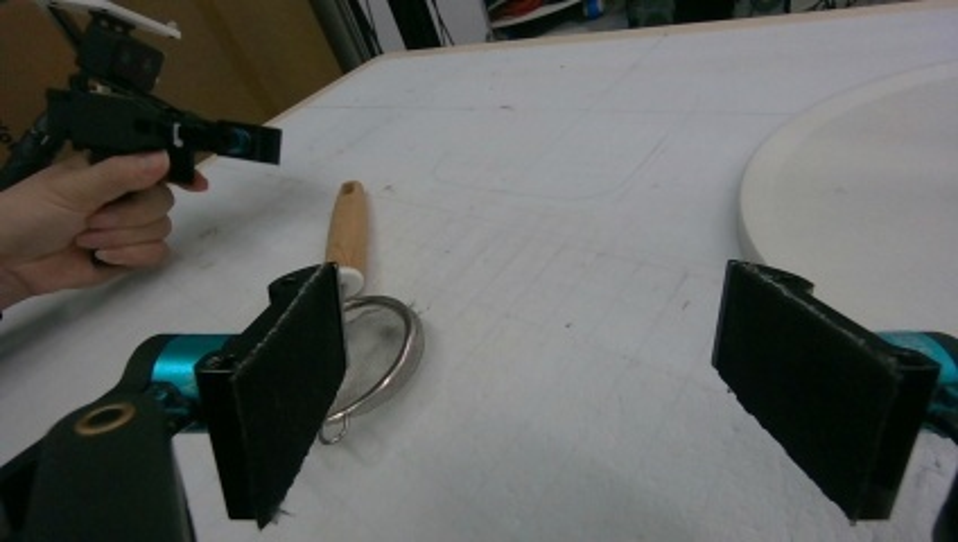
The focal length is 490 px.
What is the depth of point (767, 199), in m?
0.195
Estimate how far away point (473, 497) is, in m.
0.153
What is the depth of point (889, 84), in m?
0.228
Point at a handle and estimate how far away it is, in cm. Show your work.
Location: (346, 240)
Endpoints: (328, 239), (367, 239)
Size in the image = 367 - 328 = 39 px
Real size ≈ 2.1 cm
Distance = focal length · real size / size in the image = 490 · 2.1 / 39 = 26.4 cm
